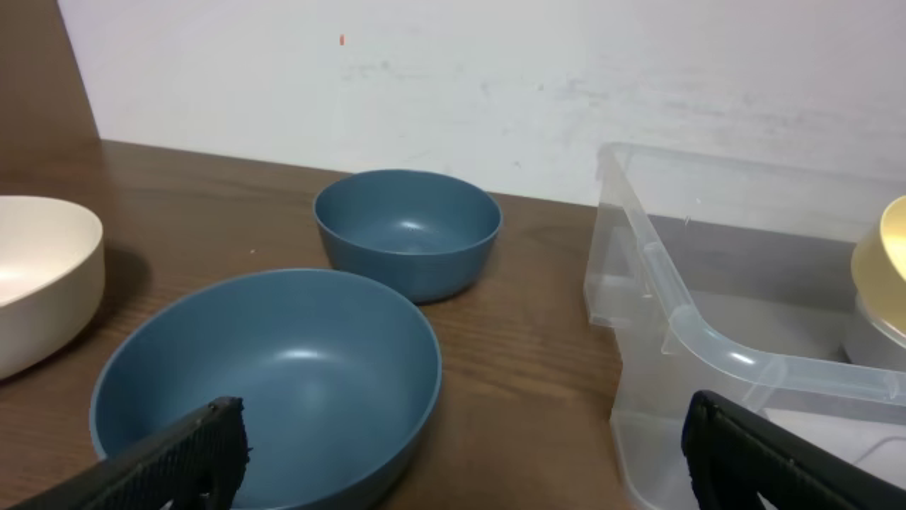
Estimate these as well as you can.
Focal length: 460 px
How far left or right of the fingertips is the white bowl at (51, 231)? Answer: About 31.0 centimetres left, I think.
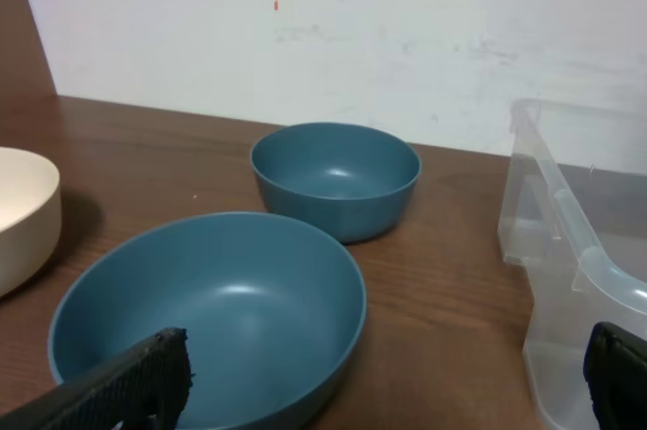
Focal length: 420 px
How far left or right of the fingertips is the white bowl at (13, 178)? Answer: About 30.8 centimetres left, I think.
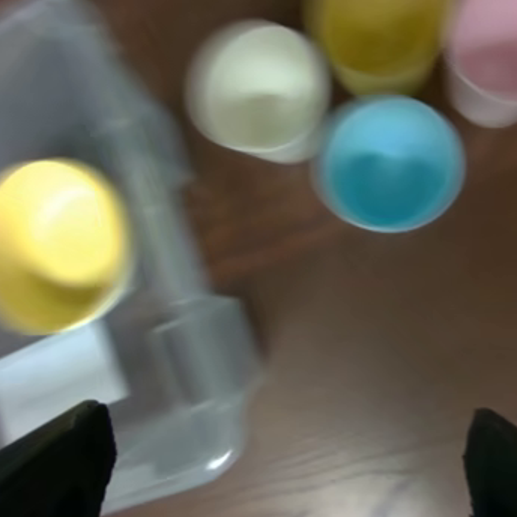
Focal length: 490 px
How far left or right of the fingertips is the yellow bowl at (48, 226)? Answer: About 18.1 centimetres left, I think.
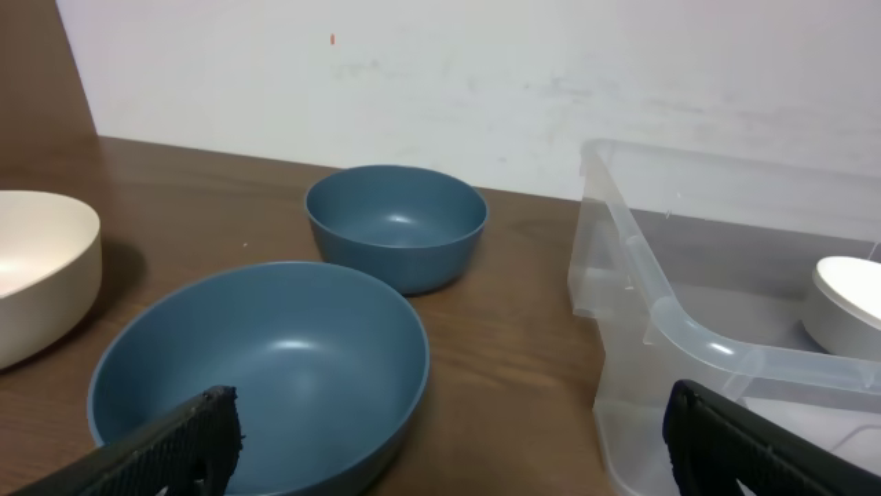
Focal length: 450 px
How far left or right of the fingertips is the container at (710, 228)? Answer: About 24.9 centimetres right, I think.
